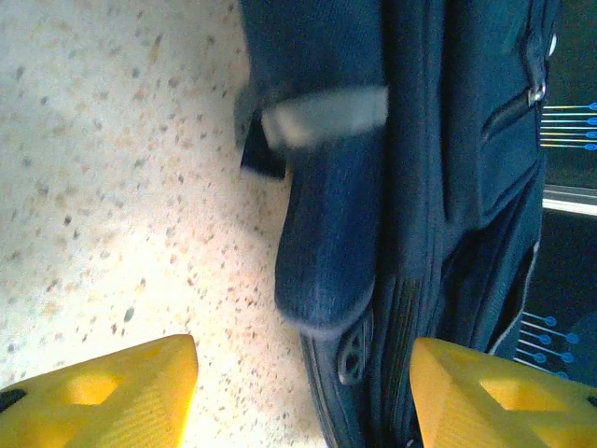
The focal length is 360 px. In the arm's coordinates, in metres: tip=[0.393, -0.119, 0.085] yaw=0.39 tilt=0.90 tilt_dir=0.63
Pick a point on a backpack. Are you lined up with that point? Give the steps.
Backpack: pixel (449, 139)
Spot straight below the gripper: (156, 280)
Offset right in the picture ≈ 0.078 m
Offset up in the picture ≈ 0.051 m
Picture right, in the arm's axes = (cos(yaw), sin(yaw)) = (cos(0.39), sin(0.39)) = (0.925, 0.380)
Picture up, in the arm's axes = (-sin(yaw), cos(yaw)) = (-0.380, 0.925)
Move = offset right × picture right + offset up × picture up = 0.078 × (0.925, 0.380) + 0.051 × (-0.380, 0.925) = (0.053, 0.077) m
Goal = tip + move = (0.393, -0.119) + (0.053, 0.077) = (0.446, -0.042) m
Distance to move = √(0.053² + 0.077²) = 0.093 m
Lined up (within 0.02 m)? 0.093 ≥ 0.02, so no
